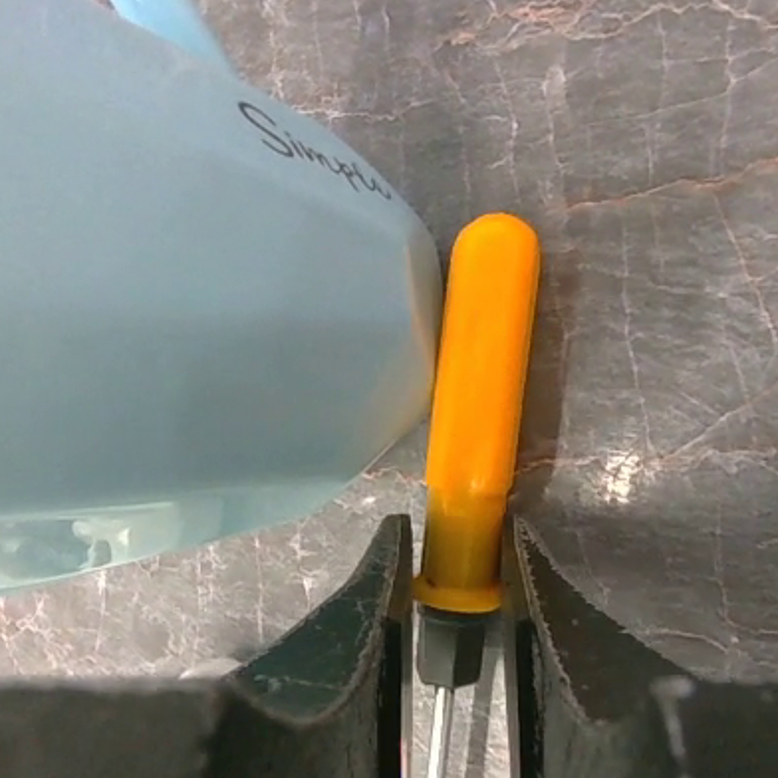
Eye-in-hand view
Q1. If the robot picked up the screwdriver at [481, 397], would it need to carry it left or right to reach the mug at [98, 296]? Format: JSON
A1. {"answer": "left"}

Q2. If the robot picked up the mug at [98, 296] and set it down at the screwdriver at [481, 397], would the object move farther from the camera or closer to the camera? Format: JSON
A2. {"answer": "farther"}

